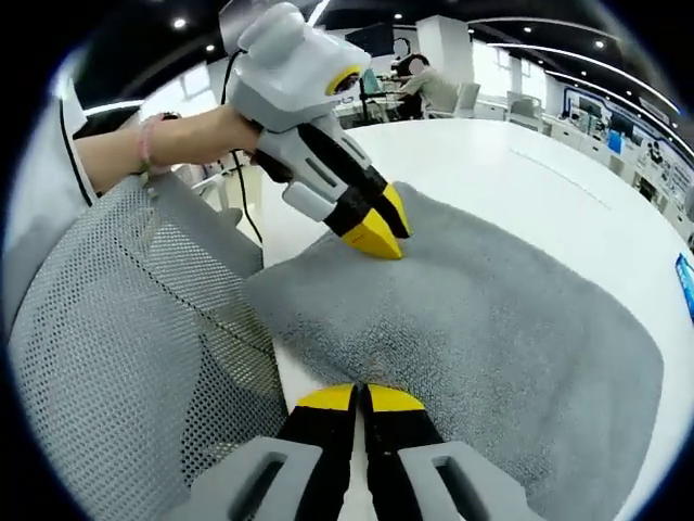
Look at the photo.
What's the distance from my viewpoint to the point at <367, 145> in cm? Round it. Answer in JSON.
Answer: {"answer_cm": 48}
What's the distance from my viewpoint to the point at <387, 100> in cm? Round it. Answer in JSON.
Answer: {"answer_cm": 161}
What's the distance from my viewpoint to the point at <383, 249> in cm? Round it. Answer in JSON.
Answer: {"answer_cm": 17}
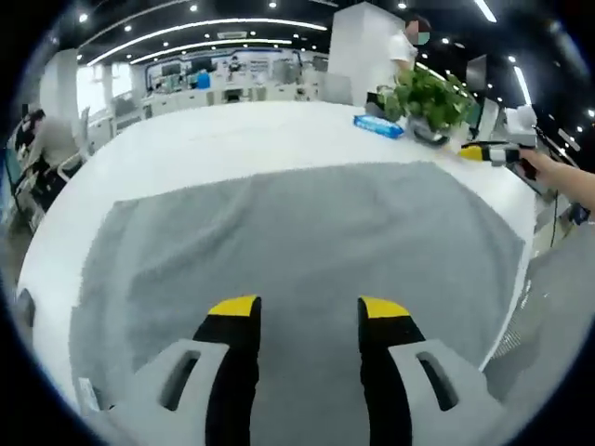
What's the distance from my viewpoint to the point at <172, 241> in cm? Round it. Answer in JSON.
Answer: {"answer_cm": 17}
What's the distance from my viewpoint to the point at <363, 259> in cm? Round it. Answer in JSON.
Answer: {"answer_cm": 18}
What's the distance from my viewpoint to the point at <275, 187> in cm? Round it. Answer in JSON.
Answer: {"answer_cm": 26}
